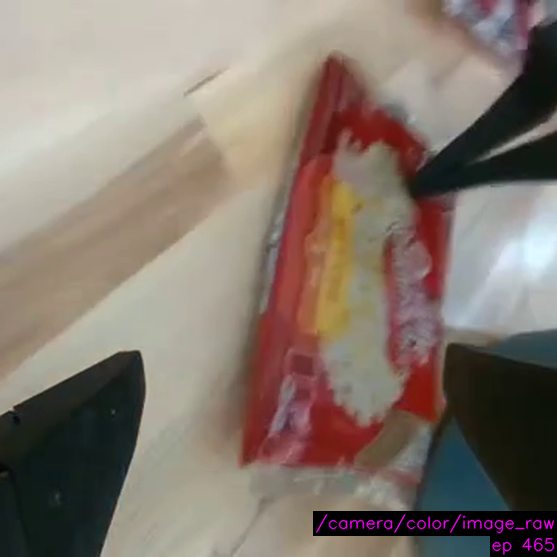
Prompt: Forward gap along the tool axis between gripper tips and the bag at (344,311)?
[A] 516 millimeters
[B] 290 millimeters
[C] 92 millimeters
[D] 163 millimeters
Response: C

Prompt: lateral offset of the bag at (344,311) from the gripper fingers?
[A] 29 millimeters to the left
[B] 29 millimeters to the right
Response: B

